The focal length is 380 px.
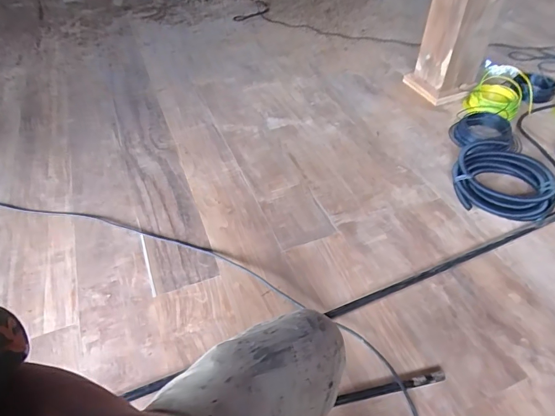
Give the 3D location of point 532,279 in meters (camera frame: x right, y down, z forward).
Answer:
(0.625, 0.174, 0.923)

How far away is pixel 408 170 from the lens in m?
1.21

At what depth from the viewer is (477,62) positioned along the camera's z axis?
4.512 feet

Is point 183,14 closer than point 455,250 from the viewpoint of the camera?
No

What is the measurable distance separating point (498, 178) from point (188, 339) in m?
0.98

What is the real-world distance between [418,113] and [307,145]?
0.44 m

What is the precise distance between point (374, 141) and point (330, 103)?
0.895 feet

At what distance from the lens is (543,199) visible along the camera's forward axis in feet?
3.34

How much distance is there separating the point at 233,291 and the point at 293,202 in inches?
13.24

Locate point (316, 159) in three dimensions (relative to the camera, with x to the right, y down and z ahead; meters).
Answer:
(0.130, -0.160, 1.267)

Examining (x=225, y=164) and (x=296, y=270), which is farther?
(x=225, y=164)

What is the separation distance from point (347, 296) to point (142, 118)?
1.02 m

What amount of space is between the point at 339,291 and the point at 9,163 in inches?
43.84

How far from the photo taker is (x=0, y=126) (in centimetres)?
133.4

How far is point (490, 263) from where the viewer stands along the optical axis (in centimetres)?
95.2

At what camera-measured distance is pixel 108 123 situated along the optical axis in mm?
1411

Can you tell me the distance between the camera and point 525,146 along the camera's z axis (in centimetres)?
128.7

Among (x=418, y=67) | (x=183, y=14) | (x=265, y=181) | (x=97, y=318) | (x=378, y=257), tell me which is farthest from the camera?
(x=183, y=14)

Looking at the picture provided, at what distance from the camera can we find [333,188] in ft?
3.81

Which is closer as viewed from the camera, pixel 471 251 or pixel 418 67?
pixel 471 251

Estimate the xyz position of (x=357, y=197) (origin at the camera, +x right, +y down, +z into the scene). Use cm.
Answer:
(23.9, -3.2, 113.5)

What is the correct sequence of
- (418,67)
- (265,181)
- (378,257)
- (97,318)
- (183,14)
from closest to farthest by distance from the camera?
(97,318)
(378,257)
(265,181)
(418,67)
(183,14)

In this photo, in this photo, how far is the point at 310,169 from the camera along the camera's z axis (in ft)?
4.02
